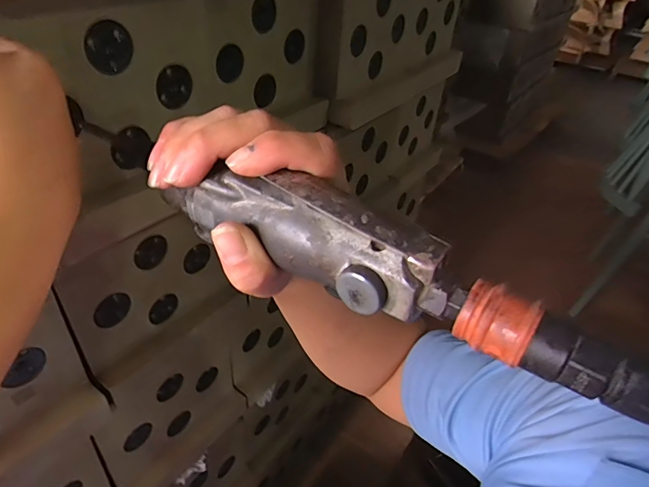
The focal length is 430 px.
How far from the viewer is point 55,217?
0.693ft

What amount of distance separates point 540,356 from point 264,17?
16.66 inches

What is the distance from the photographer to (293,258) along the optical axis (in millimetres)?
196

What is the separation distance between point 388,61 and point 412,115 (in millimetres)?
161

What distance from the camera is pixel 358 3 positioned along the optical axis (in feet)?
1.677

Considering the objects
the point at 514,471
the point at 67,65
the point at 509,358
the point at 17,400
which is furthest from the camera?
the point at 17,400

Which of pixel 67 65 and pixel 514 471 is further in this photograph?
pixel 67 65

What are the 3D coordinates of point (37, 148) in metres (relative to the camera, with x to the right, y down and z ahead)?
(-0.135, -0.044, 0.202)

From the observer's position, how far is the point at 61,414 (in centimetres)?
38.2

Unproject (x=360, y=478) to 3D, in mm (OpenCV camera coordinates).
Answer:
(79, 511, 940)

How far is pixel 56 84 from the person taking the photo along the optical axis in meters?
0.212

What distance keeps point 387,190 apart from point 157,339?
1.556ft

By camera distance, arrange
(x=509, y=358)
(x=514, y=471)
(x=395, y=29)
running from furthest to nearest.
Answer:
(x=395, y=29)
(x=514, y=471)
(x=509, y=358)

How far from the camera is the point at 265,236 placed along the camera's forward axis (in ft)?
0.665

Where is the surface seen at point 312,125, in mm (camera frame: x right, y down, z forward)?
(-16, -157, 576)

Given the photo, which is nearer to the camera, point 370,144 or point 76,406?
point 76,406

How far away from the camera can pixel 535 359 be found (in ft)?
0.511

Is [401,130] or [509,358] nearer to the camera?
[509,358]

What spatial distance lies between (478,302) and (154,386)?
0.428m

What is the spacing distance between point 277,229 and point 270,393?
51.7cm

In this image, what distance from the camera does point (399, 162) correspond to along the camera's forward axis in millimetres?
786

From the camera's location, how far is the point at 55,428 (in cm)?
37.9

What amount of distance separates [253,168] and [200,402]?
46.2cm
